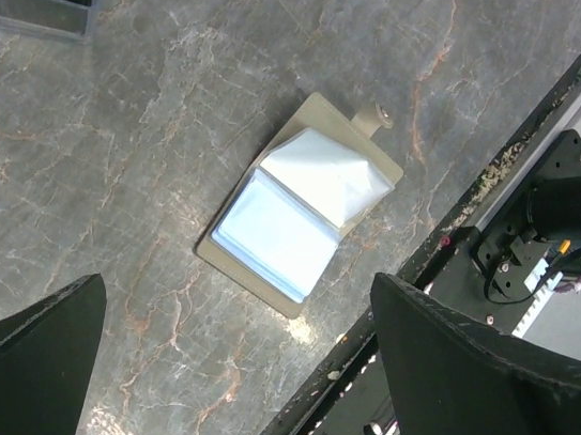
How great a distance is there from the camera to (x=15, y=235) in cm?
29.6

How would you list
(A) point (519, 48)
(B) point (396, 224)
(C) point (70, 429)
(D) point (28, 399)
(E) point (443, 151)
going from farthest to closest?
(A) point (519, 48)
(E) point (443, 151)
(B) point (396, 224)
(C) point (70, 429)
(D) point (28, 399)

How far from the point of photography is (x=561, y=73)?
21.60 inches

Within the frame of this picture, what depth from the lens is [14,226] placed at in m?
0.295

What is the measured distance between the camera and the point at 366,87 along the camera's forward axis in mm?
428

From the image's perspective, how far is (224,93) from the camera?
1.201 ft

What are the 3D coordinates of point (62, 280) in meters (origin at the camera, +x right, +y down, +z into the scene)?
(-0.159, 0.044, 0.308)

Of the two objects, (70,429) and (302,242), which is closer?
(70,429)

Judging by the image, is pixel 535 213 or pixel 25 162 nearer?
pixel 25 162

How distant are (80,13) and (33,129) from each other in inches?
3.57

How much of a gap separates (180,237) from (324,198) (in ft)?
0.395

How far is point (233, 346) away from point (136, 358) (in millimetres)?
76

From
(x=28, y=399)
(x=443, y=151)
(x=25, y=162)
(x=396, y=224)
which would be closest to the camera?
(x=28, y=399)

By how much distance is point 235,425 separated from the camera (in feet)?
1.191

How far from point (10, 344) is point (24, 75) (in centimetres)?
28.0

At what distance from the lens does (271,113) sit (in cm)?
38.5

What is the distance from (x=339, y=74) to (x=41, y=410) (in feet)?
1.229

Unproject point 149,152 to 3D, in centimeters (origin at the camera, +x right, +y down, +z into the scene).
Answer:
(-10.6, -4.9, 33.8)

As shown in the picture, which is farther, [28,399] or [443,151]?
[443,151]

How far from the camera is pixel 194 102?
0.355 meters

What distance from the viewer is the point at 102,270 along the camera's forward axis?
321 millimetres

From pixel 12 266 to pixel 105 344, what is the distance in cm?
8.4

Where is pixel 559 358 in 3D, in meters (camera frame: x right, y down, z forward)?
(0.049, 0.026, 0.090)
